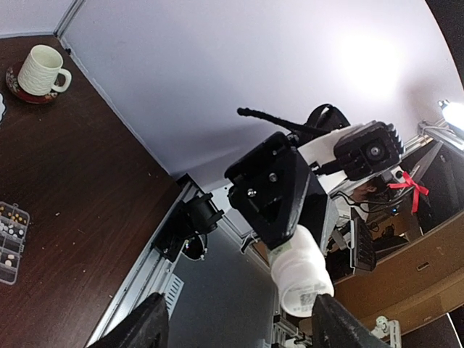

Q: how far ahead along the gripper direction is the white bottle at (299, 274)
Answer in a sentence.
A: Looking down the gripper's axis, the fingertips are behind the white bottle at (299, 274) by 0.014m.
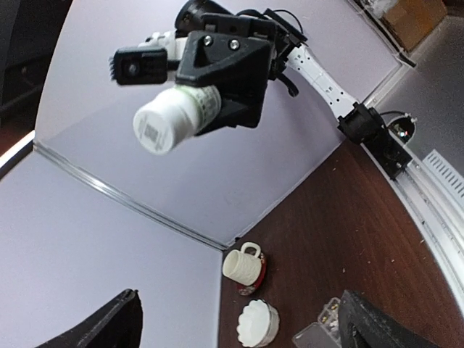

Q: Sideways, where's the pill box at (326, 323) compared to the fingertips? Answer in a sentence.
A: Taken left-right from the claw, the pill box at (326, 323) is located 0.032m right.
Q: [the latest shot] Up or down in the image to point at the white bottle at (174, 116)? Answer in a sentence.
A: To point straight at the white bottle at (174, 116), the robot's hand shifts in its camera picture up.
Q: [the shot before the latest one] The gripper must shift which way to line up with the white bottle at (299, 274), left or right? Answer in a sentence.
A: The side of the gripper that the white bottle at (299, 274) is on is the right.
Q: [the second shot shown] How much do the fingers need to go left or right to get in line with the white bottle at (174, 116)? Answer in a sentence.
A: The horizontal offset in the image from the tool tip to the white bottle at (174, 116) is 0.030m left.
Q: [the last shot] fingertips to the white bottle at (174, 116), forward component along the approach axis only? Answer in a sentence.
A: The approach depth from the fingertips to the white bottle at (174, 116) is about 0.043m.
